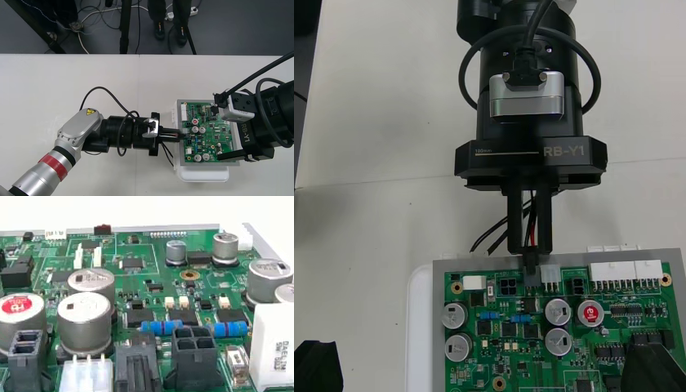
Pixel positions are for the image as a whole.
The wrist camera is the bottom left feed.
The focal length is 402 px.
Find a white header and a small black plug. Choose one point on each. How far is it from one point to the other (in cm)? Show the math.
White header: pixel (85, 384), depth ≈ 11.2 cm
Small black plug: pixel (141, 384), depth ≈ 11.1 cm
Gap in the image plane ≈ 1.6 cm
Depth gap = 11.2 − 11.1 = 0.1 cm
Distance = √(gap in the image plane² + depth gap²) = √(1.6² + 0.1²) = 1.6 cm
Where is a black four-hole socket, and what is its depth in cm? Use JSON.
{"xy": [195, 357], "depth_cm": 12.2}
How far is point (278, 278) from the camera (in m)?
0.151
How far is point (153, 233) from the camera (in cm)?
24.7
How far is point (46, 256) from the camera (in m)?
0.216
